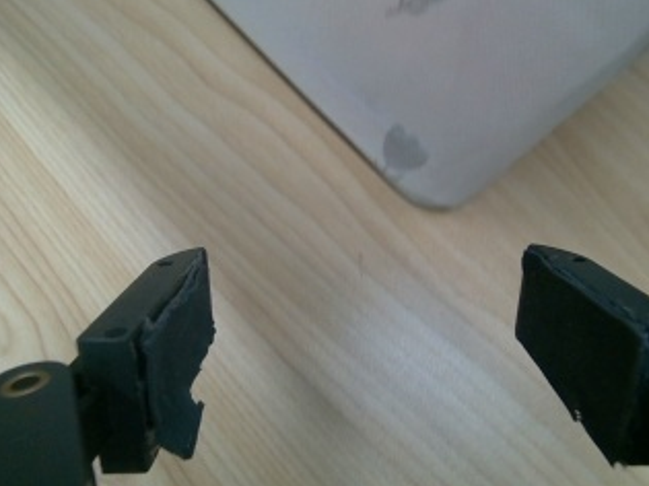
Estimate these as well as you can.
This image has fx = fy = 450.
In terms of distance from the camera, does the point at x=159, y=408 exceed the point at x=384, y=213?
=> Nope
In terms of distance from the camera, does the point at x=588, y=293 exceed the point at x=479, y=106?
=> Nope
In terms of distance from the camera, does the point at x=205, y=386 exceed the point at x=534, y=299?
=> Yep
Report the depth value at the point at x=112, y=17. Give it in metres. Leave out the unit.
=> 0.185
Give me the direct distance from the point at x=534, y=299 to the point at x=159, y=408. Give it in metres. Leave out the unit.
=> 0.072
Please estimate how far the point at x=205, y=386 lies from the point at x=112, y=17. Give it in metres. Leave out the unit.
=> 0.154
